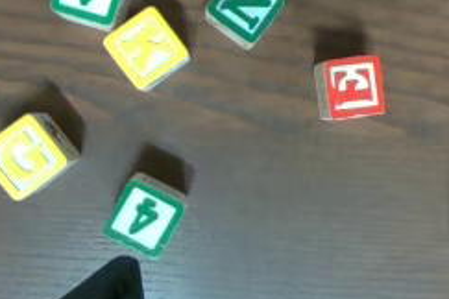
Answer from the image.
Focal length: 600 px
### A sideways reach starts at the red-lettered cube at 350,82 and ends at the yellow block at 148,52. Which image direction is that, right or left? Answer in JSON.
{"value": "left"}

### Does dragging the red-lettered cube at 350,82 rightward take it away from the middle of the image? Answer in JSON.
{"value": "yes"}

